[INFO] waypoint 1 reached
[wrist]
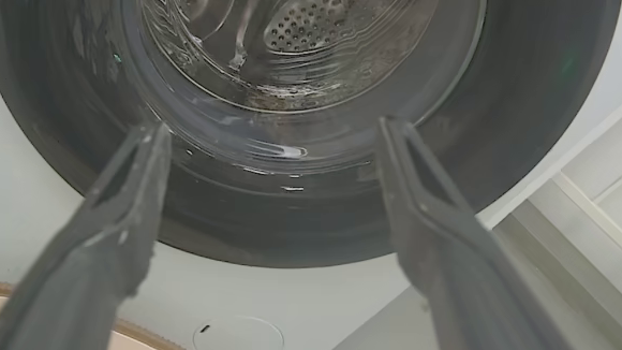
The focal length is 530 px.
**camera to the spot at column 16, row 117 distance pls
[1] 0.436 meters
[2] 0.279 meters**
[1] 0.436 meters

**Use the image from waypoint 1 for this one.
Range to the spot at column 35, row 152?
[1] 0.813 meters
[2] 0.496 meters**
[2] 0.496 meters

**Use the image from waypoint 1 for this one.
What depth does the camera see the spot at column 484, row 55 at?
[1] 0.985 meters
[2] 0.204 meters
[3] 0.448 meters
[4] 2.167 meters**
[3] 0.448 meters

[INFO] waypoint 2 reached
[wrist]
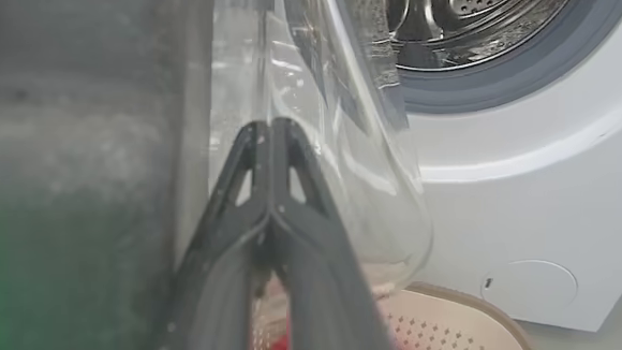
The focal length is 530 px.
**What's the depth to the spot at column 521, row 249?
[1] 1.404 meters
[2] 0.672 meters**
[2] 0.672 meters

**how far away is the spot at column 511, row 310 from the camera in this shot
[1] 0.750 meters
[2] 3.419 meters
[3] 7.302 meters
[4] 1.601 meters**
[1] 0.750 meters

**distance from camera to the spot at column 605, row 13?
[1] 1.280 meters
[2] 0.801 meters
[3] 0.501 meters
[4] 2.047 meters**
[3] 0.501 meters

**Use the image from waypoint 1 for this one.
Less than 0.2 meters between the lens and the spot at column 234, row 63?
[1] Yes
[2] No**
[2] No

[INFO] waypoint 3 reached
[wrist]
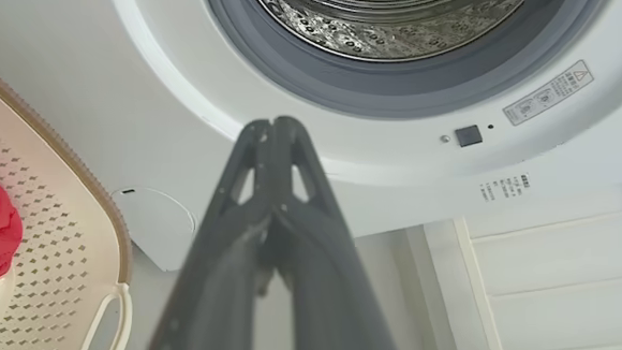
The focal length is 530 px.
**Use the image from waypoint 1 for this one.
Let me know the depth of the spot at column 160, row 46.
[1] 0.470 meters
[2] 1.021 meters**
[1] 0.470 meters

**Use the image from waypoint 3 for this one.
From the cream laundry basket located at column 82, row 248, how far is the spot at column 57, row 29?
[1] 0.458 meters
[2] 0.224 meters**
[2] 0.224 meters

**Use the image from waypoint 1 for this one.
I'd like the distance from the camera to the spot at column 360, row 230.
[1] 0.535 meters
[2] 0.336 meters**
[1] 0.535 meters

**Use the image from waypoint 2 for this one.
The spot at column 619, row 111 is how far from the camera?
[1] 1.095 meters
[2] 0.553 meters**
[2] 0.553 meters

